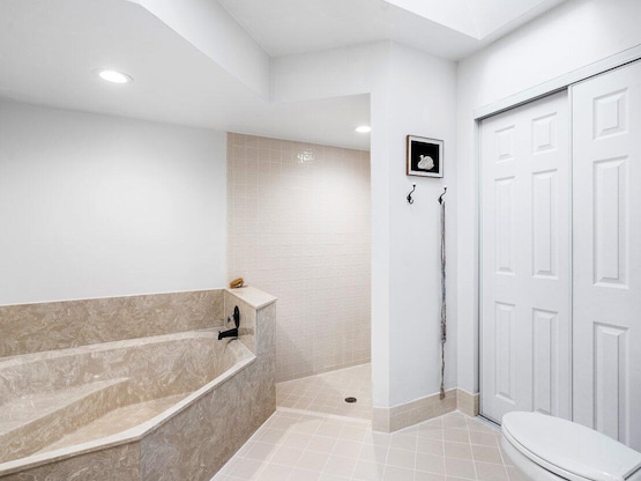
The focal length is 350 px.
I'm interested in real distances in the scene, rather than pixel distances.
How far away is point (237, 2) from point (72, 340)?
96.6 inches

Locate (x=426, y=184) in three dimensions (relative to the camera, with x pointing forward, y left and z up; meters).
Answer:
(2.25, -0.71, 0.37)

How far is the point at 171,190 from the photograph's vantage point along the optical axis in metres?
2.85

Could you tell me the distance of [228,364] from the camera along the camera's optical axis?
97.5 inches

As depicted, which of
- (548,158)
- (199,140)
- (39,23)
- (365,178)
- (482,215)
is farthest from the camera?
(365,178)

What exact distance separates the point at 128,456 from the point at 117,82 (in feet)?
6.39

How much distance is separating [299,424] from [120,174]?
7.30 feet

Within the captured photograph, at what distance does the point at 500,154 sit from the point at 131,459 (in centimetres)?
247

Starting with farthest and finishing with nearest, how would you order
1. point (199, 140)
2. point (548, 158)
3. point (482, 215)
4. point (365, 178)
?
point (365, 178), point (199, 140), point (482, 215), point (548, 158)

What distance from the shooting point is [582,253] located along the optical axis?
1718mm

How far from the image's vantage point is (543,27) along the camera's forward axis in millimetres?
1844

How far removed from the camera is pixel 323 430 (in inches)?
87.4

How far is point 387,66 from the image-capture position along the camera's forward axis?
6.94 ft

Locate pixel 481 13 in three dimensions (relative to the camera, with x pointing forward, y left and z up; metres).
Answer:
(2.03, -0.97, 1.37)

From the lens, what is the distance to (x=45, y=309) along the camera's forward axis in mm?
2473

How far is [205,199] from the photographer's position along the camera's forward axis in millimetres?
2966

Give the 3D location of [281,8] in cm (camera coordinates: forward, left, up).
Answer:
(187, 21, 125)

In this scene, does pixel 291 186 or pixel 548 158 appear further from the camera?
pixel 291 186

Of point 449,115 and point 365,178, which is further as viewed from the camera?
point 365,178

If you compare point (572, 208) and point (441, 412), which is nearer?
point (572, 208)

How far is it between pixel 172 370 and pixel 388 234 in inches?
74.7

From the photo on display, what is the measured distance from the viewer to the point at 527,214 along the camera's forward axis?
78.6 inches

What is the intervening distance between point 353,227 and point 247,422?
1.98 meters
